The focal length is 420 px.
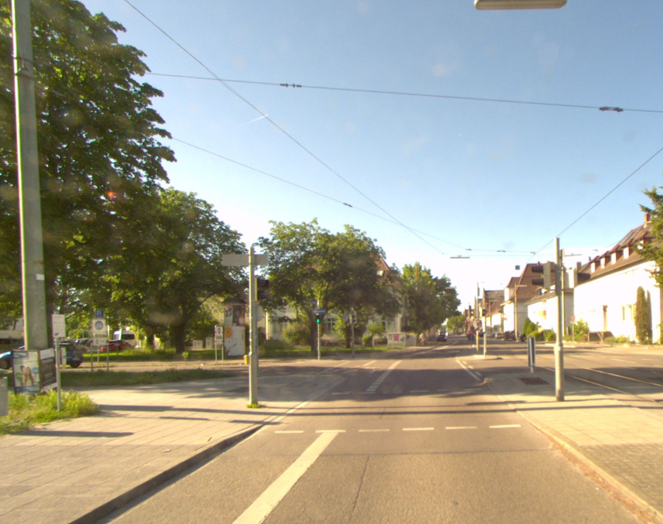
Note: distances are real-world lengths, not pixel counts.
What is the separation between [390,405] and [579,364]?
469 inches

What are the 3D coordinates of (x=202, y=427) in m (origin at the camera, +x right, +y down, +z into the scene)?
(-2.29, 3.04, 7.86)

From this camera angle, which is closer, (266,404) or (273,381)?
(266,404)

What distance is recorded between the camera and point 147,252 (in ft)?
53.3

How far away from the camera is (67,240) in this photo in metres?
14.3

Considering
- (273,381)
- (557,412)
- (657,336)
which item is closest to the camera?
(557,412)

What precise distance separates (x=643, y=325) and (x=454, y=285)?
118 ft

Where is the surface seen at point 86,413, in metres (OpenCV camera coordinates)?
(-4.46, 2.88, 8.55)

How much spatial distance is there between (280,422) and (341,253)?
2160 centimetres

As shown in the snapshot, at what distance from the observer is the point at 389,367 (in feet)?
62.9

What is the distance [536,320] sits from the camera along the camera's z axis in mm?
71578

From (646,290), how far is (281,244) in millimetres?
29113

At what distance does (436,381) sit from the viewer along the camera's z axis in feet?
42.9

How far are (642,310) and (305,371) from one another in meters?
28.9

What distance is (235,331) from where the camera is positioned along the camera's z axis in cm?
3028

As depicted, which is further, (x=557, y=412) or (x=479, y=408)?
(x=479, y=408)

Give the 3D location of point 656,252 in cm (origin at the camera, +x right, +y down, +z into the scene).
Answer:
(2192, -94, 2515)

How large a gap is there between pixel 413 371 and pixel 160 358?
20.5 metres

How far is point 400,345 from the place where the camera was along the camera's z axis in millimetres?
42226

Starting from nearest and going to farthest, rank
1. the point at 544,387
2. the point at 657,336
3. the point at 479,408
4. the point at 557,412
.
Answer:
the point at 557,412, the point at 479,408, the point at 544,387, the point at 657,336

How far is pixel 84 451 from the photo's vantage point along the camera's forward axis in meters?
6.45

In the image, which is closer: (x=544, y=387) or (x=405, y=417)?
(x=405, y=417)

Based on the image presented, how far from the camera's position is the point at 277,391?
12.5 metres
